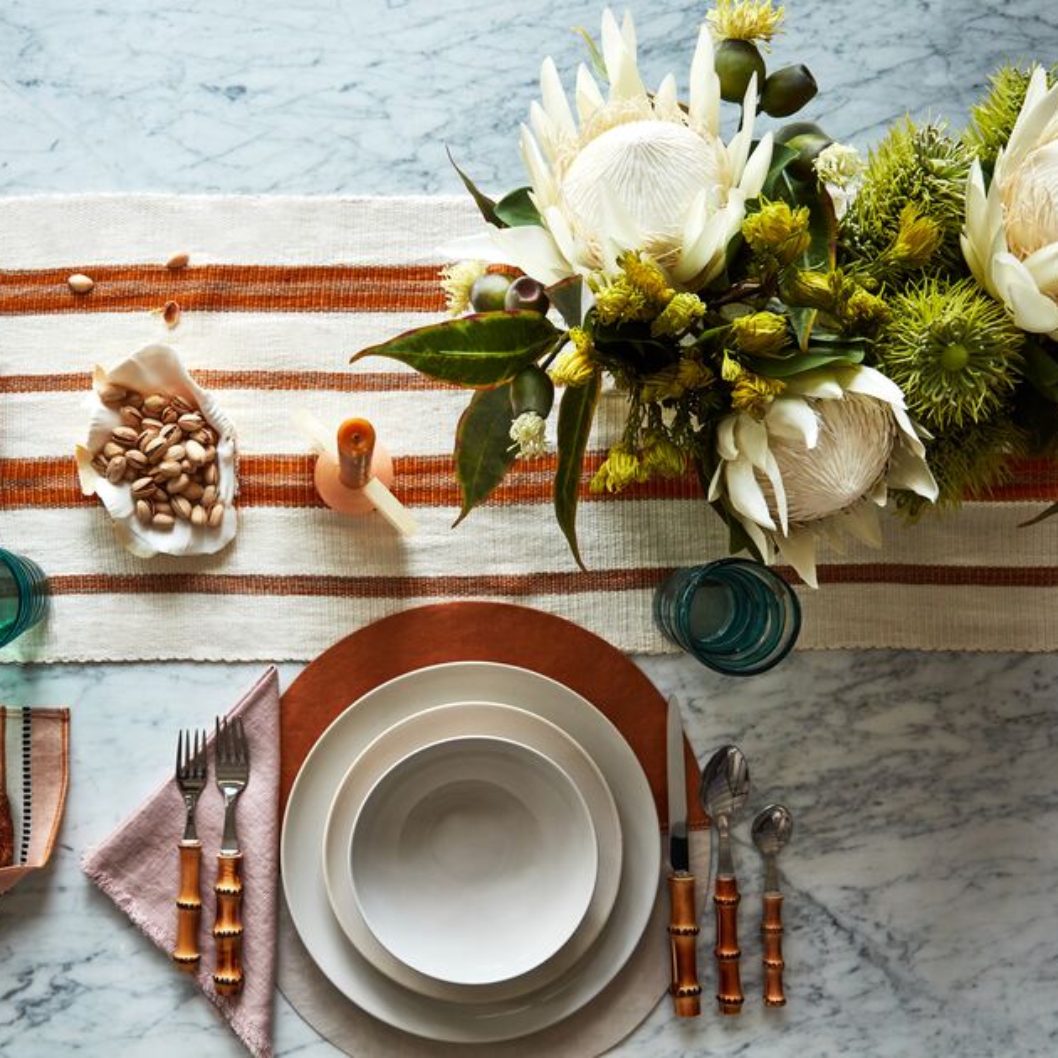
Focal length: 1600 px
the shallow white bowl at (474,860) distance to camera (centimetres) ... 118.3
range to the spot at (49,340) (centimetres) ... 122.5
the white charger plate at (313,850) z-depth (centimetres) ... 119.1
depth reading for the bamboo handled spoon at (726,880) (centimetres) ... 118.2
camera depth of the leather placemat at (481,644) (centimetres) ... 120.3
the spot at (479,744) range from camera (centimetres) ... 114.8
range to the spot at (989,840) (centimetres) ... 121.8
